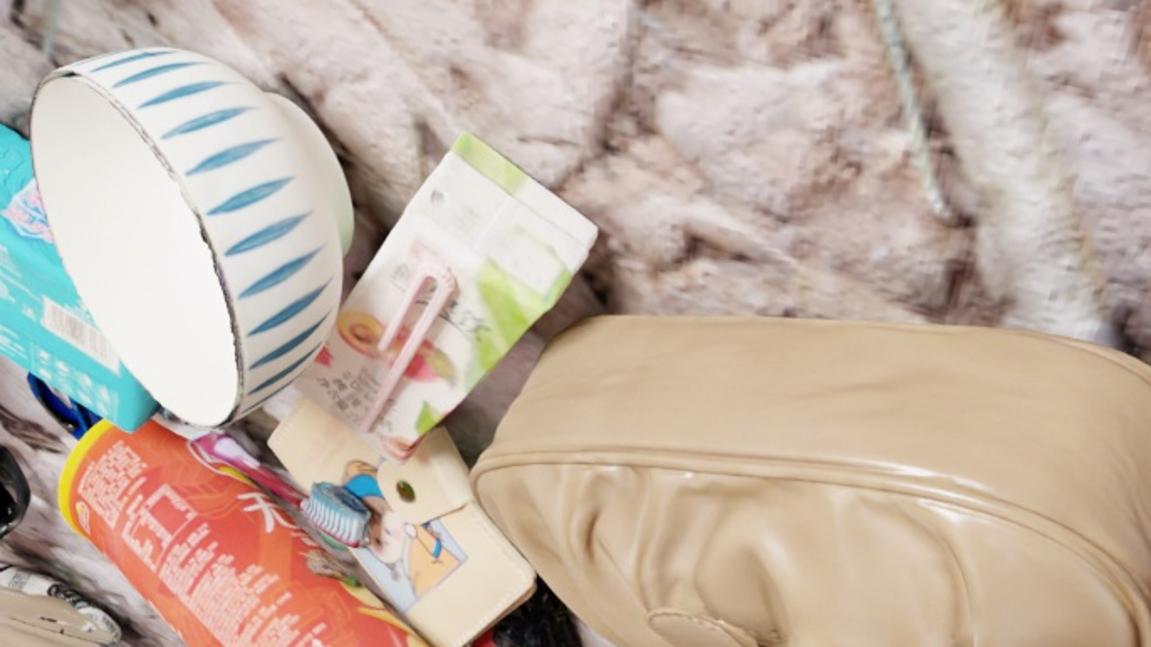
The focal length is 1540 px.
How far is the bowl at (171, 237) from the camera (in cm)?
47.8
